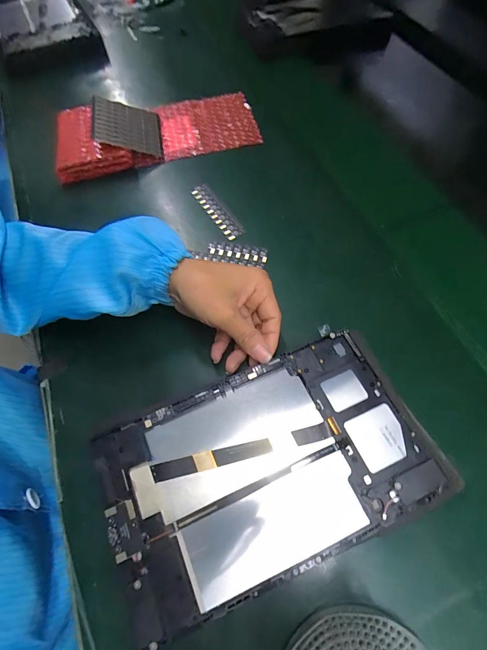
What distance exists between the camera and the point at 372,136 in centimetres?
87.2

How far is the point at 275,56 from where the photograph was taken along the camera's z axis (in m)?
0.645

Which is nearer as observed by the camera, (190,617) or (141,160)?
(190,617)

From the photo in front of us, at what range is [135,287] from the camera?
291 millimetres

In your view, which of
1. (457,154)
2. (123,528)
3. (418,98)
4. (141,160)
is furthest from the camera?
(457,154)

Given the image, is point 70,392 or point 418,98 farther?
point 418,98

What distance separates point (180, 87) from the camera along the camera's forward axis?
0.722 metres

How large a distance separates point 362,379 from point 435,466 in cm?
8.2

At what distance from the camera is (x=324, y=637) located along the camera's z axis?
0.673 ft

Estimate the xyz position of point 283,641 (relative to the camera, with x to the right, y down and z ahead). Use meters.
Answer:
(0.027, 0.219, 0.209)

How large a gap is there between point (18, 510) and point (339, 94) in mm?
828

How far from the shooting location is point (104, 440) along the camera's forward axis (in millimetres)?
260

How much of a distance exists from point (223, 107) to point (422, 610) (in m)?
0.603

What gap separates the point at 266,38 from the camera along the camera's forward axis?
64.1 cm

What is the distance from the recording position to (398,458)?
242 millimetres

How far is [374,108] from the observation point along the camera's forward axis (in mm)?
759

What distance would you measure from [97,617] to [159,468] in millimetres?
113

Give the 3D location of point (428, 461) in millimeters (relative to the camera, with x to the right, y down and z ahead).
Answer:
(140, 104, 238)

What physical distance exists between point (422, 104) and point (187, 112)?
1.974 feet

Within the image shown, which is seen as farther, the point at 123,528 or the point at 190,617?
the point at 123,528

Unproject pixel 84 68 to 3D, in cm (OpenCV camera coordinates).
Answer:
(-26.3, -41.8, 58.4)

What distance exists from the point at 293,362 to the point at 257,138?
0.336 m

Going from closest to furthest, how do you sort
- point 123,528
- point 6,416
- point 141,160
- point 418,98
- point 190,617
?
point 190,617, point 123,528, point 6,416, point 141,160, point 418,98
